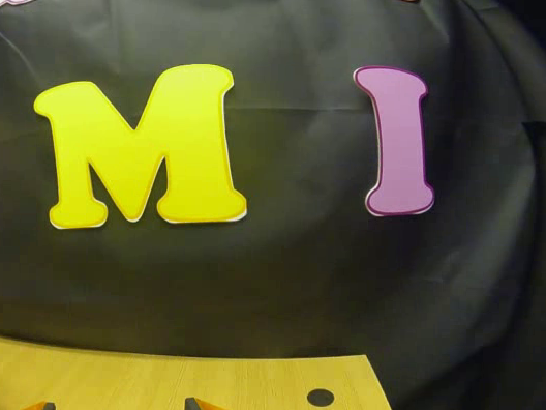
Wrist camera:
the surface at x=245, y=208 camera depth (m) = 0.550
est. distance the surface at x=245, y=208 to the surface at x=34, y=378 (m) = 0.574
the surface at x=283, y=297 depth (from camera) (m) = 0.604
the surface at x=34, y=378 z distance from camera (m) = 0.447
sensor-to-surface at x=43, y=148 distance (m) = 0.492
camera depth of the surface at x=377, y=134 (m) = 0.556
direct distance the surface at x=68, y=88–the surface at x=377, y=134 (m) = 0.549
